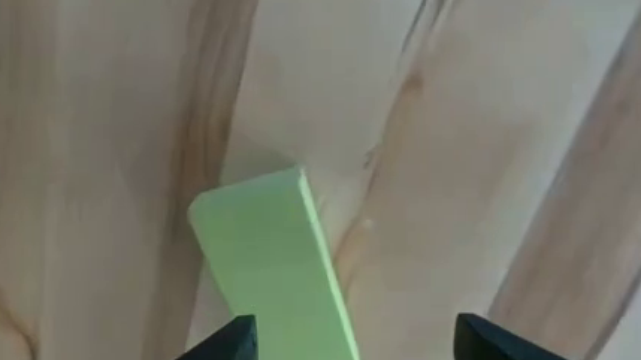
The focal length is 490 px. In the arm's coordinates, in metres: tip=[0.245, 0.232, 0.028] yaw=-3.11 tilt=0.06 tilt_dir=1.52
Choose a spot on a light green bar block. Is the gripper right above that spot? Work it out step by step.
Light green bar block: at (275, 274)
Where the gripper would land: (353, 268)
Error right in the picture ≈ -0.021 m
Error up in the picture ≈ 0.006 m
Picture right, in the arm's axes = (cos(yaw), sin(yaw)) = (cos(-3.11), sin(-3.11)) = (-1.000, -0.032)
Picture up, in the arm's axes = (-sin(yaw), cos(yaw)) = (0.032, -1.000)
Move = error right · picture right + error up · picture up = -0.021 · (-1.000, -0.032) + 0.006 · (0.032, -1.000) = (0.021, -0.005) m
Goal = tip + move = (0.245, 0.232) + (0.021, -0.005) = (0.266, 0.227) m
Distance to move = √(0.021² + (-0.005)²) = 0.022 m
Lined up (within 0.02 m)? 0.022 ≥ 0.02, so no
